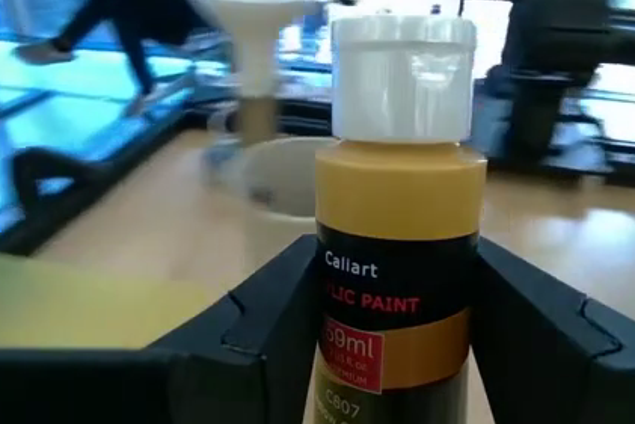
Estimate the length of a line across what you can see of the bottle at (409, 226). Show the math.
True span ≈ 2.9 cm
Opposite edges: (316, 225), (476, 227)
Apparent span = √((476 - 316)² + (227 - 225)²) = 160 px
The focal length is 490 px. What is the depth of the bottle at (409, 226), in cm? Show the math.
Distance from the camera = focal length × true span / apparent span = 490 × 2.9 / 160 = 8.9 cm
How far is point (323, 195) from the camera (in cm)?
9.0
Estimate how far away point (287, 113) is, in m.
0.553
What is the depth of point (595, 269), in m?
0.357
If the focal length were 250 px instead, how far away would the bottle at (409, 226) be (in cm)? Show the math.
Distance from the camera = focal length × true span / apparent span = 250 × 2.9 / 160 = 4.5 cm
